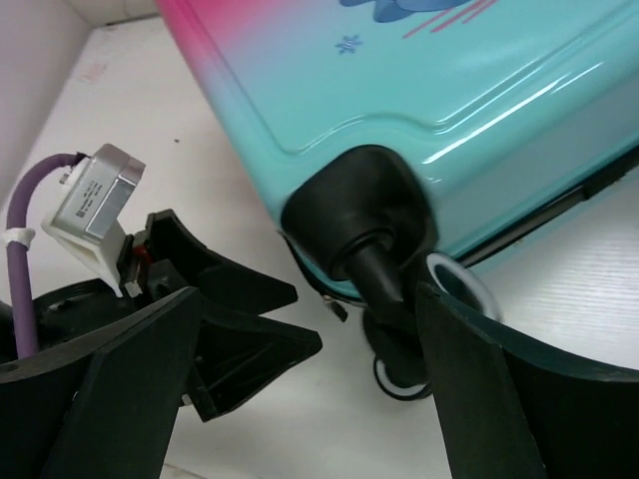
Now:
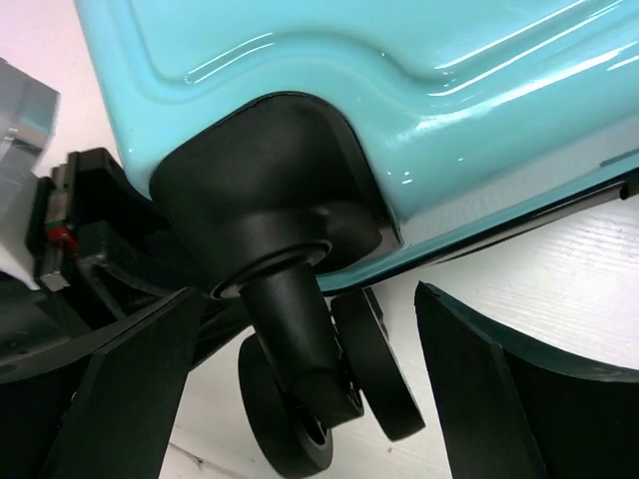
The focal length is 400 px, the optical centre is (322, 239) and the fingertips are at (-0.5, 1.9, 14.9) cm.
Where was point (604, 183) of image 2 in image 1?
[569, 185]
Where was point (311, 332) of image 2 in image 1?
[390, 281]
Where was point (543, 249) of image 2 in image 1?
[556, 269]
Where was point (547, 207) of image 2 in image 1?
[539, 208]
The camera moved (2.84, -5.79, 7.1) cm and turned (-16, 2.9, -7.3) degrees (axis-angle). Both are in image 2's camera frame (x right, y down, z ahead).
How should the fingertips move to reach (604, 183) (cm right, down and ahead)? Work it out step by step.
In image 1: (569, 185)
Lens distortion: small
Corrected for the turn = (569, 185) rotated by (16, -2.9, 7.3) degrees = (570, 101)
Shift in y = 101 - 183 = -82 px
Pixels from centre = 101 - 239 = -138 px
Depth = (focal length * move down - pixels from centre * move ahead) / shift = (400 * (-5.79) - (-138) * 7.1) / (-82) = (-2316 - (-979.8)) / (-82) = -1336.2 / (-82) = 16.3 cm
Right of the camera = (x - centre x) * depth / focal length = (604 - 322) * 16.3 / 400 = 11.5 cm
Down from the camera = (y - centre y) * depth / focal length = (183 - 239) * 16.3 / 400 = -2.3 cm
From the fingertips = (right, down, depth) - fingertips = (11.5, -2.3, 16.3) - (-0.5, 1.9, 14.9) = (12.0, -4.2, 1.4) cm
Would closing now pinch that exact spot? no
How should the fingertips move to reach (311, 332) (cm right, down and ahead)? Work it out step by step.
In image 1: (390, 281)
Lens distortion: small
Corrected for the turn = (390, 281) rotated by (16, -2.9, 7.3) degrees = (371, 176)
Shift in y = 176 - 332 = -156 px
Pixels from centre = 176 - 239 = -63 px
Depth = (focal length * move down - pixels from centre * move ahead) / shift = (400 * (-5.79) - (-63) * 7.1) / (-156) = (-2316 - (-447.3)) / (-156) = -1868.7 / (-156) = 12.0 cm
Right of the camera = (x - centre x) * depth / focal length = (311 - 322) * 12.0 / 400 = -0.3 cm
Down from the camera = (y - centre y) * depth / focal length = (332 - 239) * 12.0 / 400 = 2.8 cm
From the fingertips = (right, down, depth) - fingertips = (-0.3, 2.8, 12.0) - (-0.5, 1.9, 14.9) = (0.2, 0.9, -2.9) cm
Would closing now pinch that exact spot? maybe
